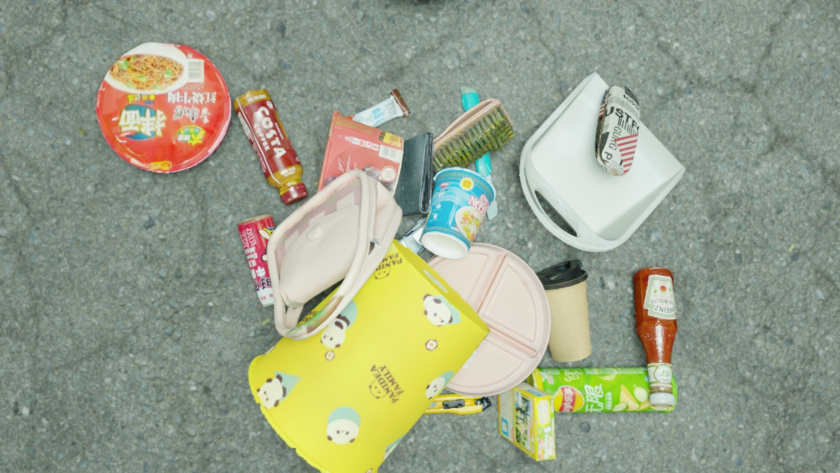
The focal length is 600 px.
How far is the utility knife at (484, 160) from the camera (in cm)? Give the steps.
Edges: (467, 86), (492, 219)
Physical size across the view ≈ 21.2 cm
Size in pixels = √((492 − 467)² + (219 − 86)²) = 135 px
Distance = focal length × physical size / size in pixels = 600 × 21.2 / 135 = 94.2 cm
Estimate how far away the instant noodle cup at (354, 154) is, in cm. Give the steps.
Edges: (336, 110), (320, 191)
Physical size across the view ≈ 12.1 cm
Size in pixels = √((336 − 320)² + (191 − 110)²) = 83 px
Distance = focal length × physical size / size in pixels = 600 × 12.1 / 83 = 87.5 cm
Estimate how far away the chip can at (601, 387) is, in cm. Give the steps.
Edges: (527, 379), (674, 406)
Physical size across the view ≈ 22.8 cm
Size in pixels = √((674 − 527)² + (406 − 379)²) = 149 px
Distance = focal length × physical size / size in pixels = 600 × 22.8 / 149 = 91.8 cm
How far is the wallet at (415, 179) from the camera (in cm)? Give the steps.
Edges: (423, 133), (410, 215)
Physical size across the view ≈ 12.5 cm
Size in pixels = √((423 − 410)² + (215 − 133)²) = 83 px
Distance = focal length × physical size / size in pixels = 600 × 12.5 / 83 = 90.4 cm
